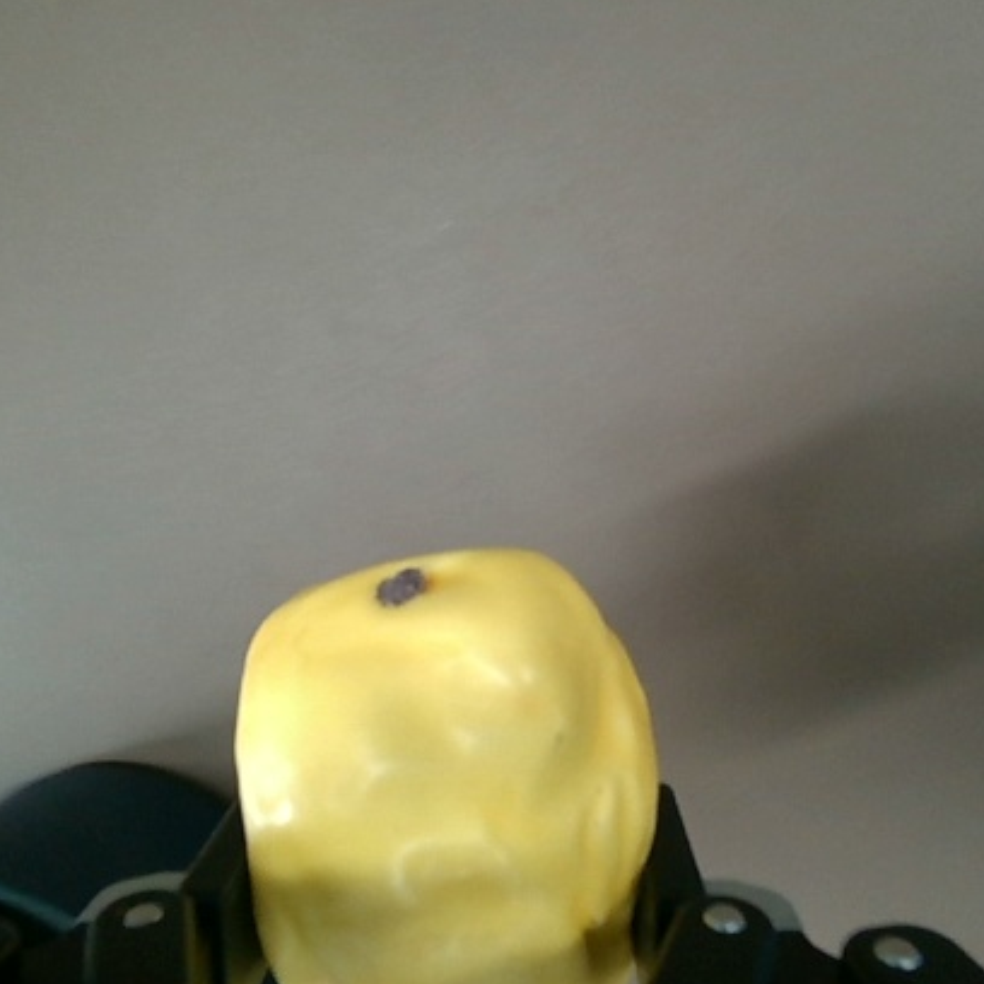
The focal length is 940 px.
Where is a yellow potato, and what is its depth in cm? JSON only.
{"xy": [449, 775], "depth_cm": 11.2}
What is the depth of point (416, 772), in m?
0.112
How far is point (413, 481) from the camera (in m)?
0.305
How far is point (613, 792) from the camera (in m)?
0.123
